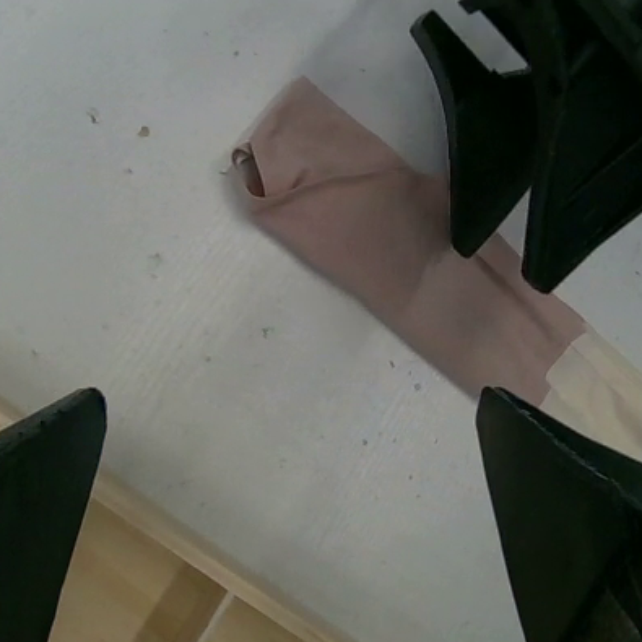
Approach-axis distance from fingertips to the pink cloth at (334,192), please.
Estimated 198 millimeters.
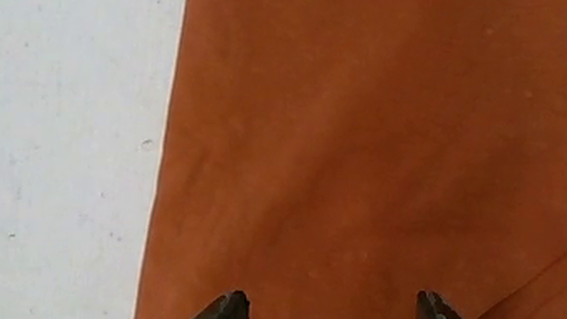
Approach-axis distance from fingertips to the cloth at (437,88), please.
Estimated 81 millimeters.
